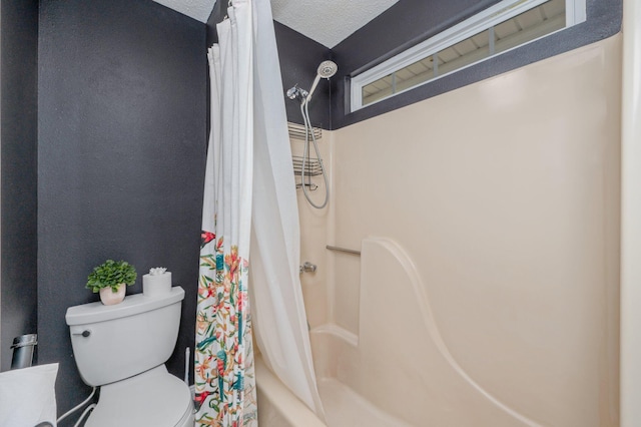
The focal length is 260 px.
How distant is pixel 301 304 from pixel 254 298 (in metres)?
0.23

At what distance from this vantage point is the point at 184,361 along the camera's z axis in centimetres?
161

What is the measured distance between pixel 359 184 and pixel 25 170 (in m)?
1.63

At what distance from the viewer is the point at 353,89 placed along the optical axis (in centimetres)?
184

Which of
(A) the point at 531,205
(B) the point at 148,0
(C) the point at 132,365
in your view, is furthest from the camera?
(B) the point at 148,0

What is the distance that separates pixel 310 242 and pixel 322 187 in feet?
1.32

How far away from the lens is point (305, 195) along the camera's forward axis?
174 cm

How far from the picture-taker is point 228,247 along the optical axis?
3.52 ft

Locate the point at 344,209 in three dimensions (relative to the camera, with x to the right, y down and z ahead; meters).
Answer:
(0.17, -0.03, 1.83)

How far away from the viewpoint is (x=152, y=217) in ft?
4.93

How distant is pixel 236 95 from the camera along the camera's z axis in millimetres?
1010

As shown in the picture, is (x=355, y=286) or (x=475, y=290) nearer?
(x=475, y=290)

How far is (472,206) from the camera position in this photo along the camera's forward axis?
46.4 inches

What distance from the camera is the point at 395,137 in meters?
1.50

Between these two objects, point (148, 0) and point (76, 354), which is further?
point (148, 0)

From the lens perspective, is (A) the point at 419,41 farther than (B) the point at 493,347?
Yes

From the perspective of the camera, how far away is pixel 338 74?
1.88 m

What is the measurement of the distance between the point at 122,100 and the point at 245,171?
102 cm

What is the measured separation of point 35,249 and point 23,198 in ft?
0.91

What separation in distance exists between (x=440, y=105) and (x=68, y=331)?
2185mm

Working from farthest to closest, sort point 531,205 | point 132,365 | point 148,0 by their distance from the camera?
point 148,0 > point 132,365 > point 531,205

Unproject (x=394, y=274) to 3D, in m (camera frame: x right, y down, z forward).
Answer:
(0.41, 0.34, 1.42)

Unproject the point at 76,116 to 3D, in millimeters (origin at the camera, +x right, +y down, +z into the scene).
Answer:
(-1231, -488, 1290)
